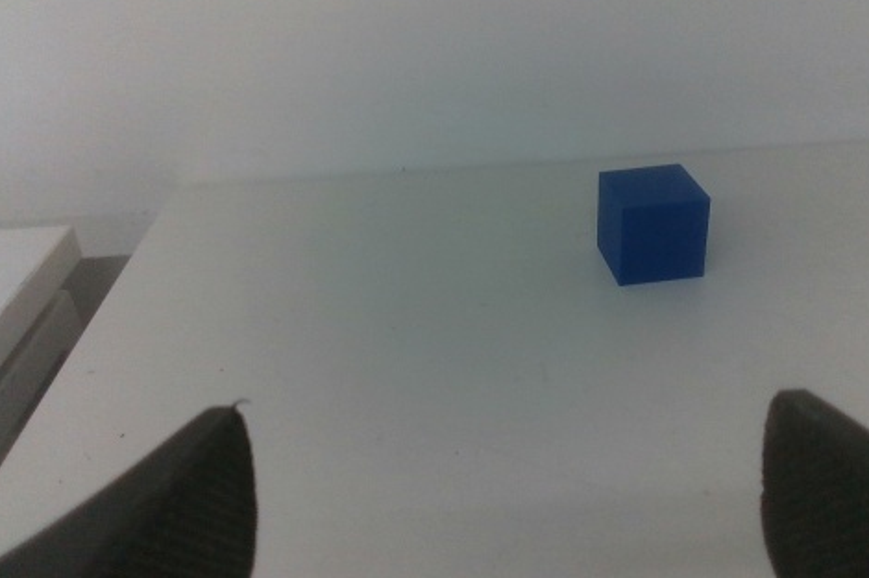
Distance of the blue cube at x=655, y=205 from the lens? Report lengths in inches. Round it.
18 inches.
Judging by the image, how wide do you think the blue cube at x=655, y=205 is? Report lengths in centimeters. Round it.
6 centimeters.
